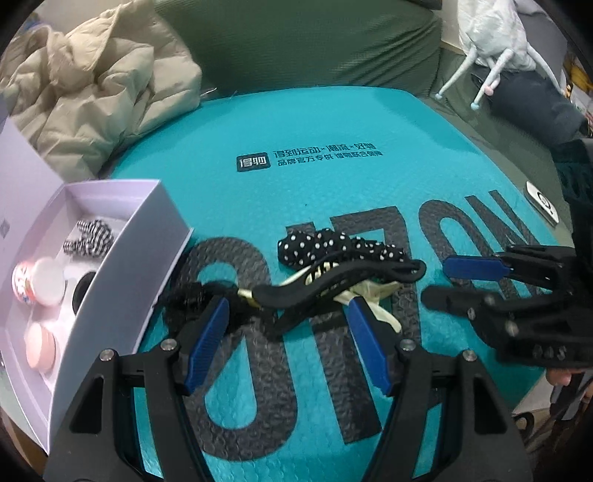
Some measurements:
Taking depth into account, the point at (x=300, y=382) and the point at (x=456, y=349) are 0.116 metres apart.
The depth of the point at (x=364, y=276) is 0.122 metres.
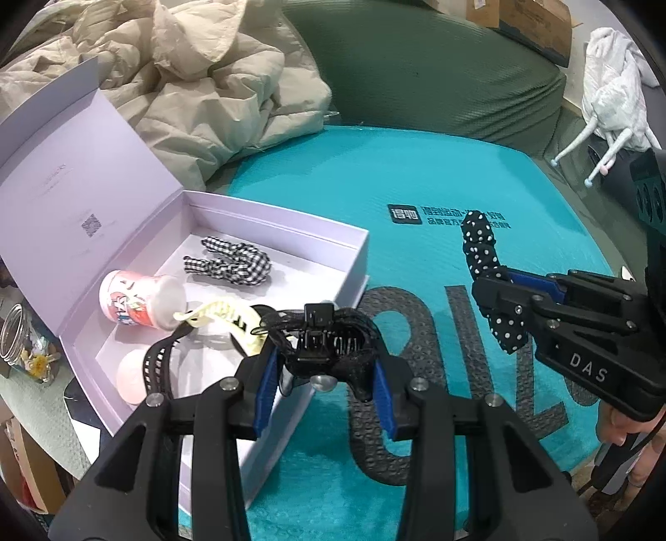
Taking depth into account, the point at (x=226, y=402) and the point at (x=137, y=403) are 0.151 metres apart.
The depth of the point at (x=424, y=388) is 0.073 metres.
